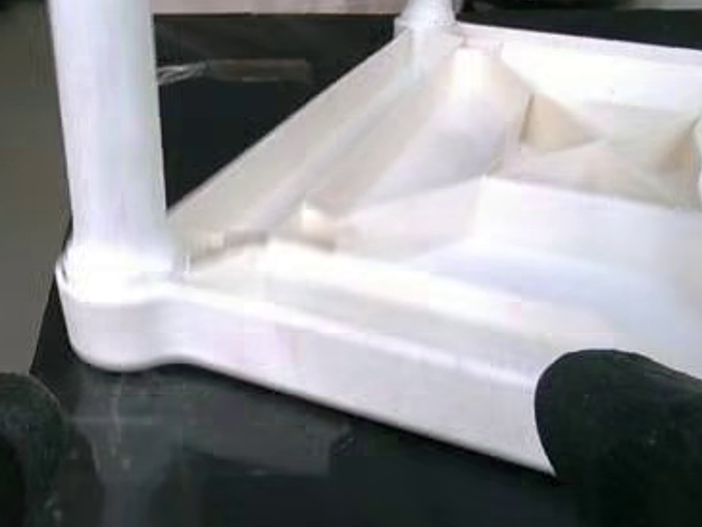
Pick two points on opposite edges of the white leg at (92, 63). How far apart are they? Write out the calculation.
True size ≈ 3.2 cm
Edges: (55, 67), (155, 59)
Size in the image = √((155 − 55)² + (67 − 59)²) = 100 px
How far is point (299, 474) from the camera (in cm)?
26.0
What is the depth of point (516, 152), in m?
0.465
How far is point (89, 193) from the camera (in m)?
0.262
